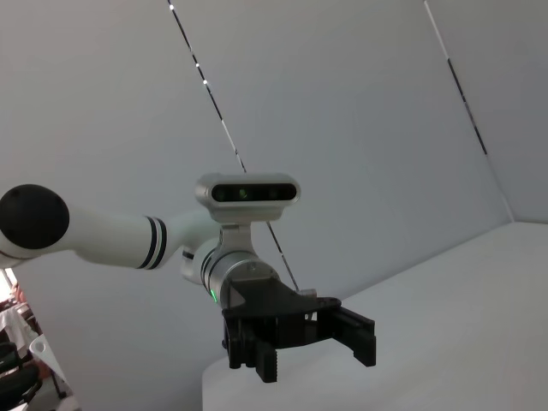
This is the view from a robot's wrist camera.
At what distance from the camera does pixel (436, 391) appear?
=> 51.0 centimeters.
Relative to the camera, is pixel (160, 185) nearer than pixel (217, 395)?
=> No.
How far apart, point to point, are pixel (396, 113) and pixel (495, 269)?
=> 31.4 centimeters.
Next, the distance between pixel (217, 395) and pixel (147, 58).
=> 52.7 centimeters.
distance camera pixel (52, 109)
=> 81.6 centimeters.
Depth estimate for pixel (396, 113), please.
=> 90.9 centimeters.
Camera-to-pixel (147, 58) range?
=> 83.6 centimeters.
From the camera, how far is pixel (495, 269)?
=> 76.0 centimeters.
